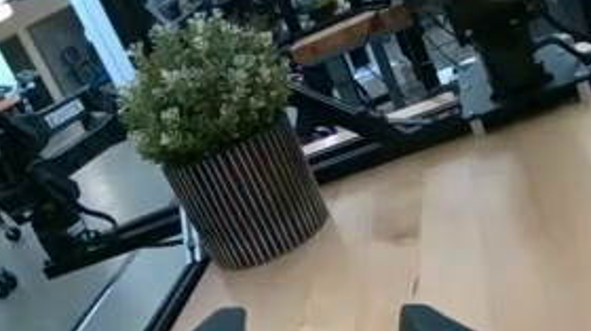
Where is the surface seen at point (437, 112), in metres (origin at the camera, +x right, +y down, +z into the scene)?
(0.154, -0.056, 0.757)

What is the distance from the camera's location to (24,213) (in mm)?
856

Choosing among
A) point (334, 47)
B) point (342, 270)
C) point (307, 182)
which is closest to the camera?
point (342, 270)

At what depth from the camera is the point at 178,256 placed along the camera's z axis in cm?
77.3

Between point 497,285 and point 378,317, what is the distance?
0.260ft

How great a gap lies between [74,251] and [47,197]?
7.9 centimetres

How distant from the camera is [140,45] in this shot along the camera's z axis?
0.647 m

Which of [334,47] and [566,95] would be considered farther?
[334,47]

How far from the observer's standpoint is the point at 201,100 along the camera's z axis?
58.1 centimetres

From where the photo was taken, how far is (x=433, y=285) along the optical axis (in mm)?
461

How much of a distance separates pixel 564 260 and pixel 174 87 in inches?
13.21

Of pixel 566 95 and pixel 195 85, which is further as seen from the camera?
pixel 566 95

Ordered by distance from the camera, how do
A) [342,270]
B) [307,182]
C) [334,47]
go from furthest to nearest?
1. [334,47]
2. [307,182]
3. [342,270]

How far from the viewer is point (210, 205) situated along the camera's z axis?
2.003 ft

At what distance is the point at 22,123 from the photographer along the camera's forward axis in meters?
0.895

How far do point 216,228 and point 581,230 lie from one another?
12.27 inches

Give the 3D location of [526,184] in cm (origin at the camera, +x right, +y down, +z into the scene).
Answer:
(18.0, 1.6, 54.2)

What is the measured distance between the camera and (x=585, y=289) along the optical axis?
38.7 centimetres

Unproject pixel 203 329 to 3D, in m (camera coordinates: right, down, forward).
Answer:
(-0.013, 0.023, 0.092)

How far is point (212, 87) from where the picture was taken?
1.911 ft

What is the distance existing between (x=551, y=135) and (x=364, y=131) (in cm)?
20.5

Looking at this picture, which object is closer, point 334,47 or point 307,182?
point 307,182

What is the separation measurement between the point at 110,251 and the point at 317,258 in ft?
1.207
